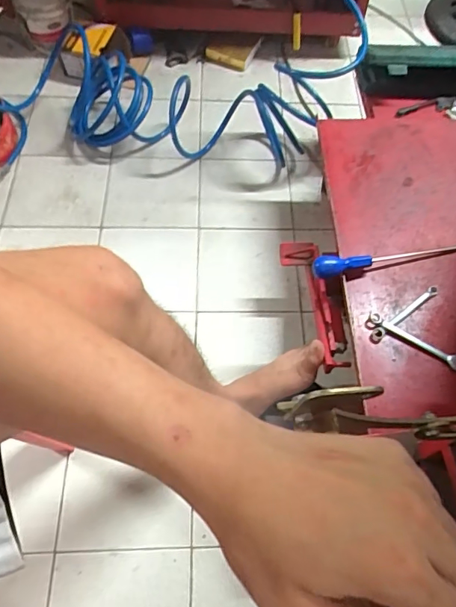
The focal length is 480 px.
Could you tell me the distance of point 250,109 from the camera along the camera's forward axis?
1133 mm

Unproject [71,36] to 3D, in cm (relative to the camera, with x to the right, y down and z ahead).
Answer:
(-34.3, -58.9, 107.6)

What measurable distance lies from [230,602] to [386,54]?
92.5 cm

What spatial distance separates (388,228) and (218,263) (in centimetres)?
34.0

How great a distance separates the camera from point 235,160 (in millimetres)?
1057

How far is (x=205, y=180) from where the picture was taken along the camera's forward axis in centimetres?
103.4

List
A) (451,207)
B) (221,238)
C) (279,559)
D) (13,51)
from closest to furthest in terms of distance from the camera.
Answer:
1. (279,559)
2. (451,207)
3. (221,238)
4. (13,51)

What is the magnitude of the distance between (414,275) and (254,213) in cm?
39.5

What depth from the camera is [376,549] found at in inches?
7.24

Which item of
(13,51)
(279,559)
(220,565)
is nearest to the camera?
(279,559)

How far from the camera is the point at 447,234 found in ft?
2.433

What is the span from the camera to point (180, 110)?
109.8cm

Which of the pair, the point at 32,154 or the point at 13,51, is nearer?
the point at 32,154

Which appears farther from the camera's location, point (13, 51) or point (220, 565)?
point (13, 51)

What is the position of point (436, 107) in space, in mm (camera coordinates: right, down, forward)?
(389, -365, 878)

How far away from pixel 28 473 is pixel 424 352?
0.632 metres

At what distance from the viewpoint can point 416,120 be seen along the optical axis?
0.862m

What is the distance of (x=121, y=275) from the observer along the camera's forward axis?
0.334 metres

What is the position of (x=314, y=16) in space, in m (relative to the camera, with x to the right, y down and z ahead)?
(0.200, -0.661, 1.100)

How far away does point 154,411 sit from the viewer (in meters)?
0.226

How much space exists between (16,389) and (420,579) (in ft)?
0.641

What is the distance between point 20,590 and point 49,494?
129 mm

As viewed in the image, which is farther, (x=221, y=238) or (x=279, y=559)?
(x=221, y=238)
